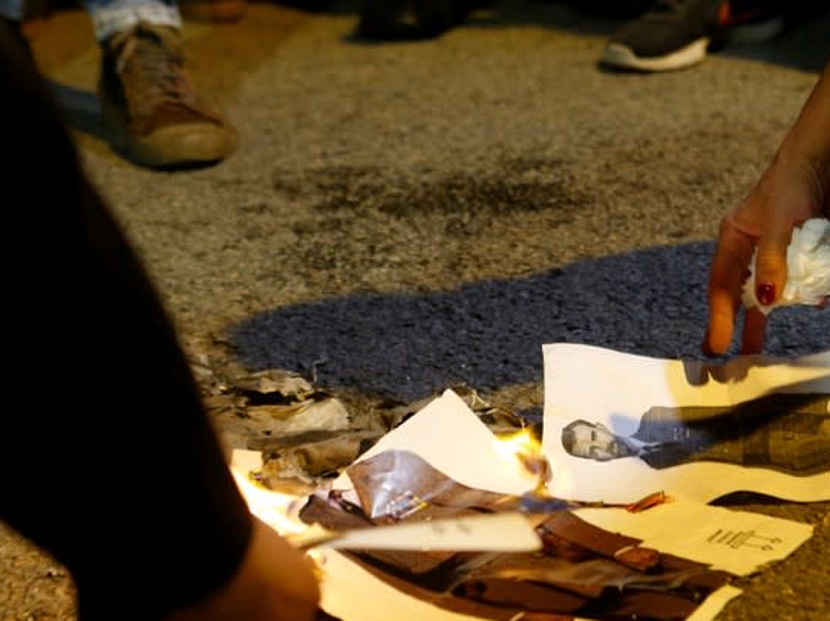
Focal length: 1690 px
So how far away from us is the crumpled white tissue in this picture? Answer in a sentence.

The crumpled white tissue appears at a camera distance of 94.2 cm.

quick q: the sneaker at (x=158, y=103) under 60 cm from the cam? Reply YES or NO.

NO

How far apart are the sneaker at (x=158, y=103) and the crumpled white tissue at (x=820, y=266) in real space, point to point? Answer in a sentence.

From the sneaker at (x=158, y=103) to the crumpled white tissue at (x=820, y=266) it is 77.4 cm.

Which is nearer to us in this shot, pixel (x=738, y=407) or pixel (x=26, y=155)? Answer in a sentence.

Of pixel (x=738, y=407) and pixel (x=26, y=155), the camera is closer to pixel (x=26, y=155).

